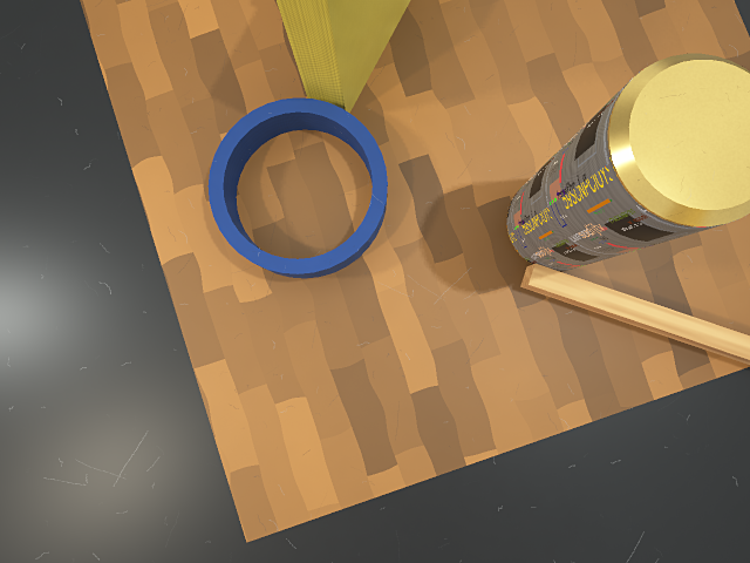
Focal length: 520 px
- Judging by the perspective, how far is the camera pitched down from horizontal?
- roughly 85 deg
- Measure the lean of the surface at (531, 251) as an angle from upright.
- roughly 0 deg
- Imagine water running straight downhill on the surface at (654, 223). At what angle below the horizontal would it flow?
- roughly 90 deg
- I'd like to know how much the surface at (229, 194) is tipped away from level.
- roughly 89 deg
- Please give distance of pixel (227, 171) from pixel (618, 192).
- roughly 18.8 cm
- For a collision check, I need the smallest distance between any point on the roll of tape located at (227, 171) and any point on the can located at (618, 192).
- roughly 6.5 cm
